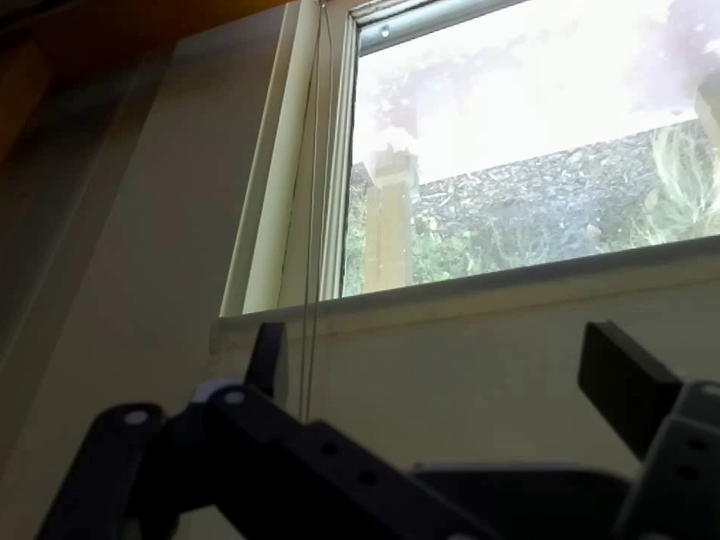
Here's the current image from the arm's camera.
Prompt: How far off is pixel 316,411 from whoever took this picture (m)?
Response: around 0.283 m

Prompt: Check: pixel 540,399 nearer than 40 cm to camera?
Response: yep

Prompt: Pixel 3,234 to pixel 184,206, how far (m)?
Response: around 0.256 m

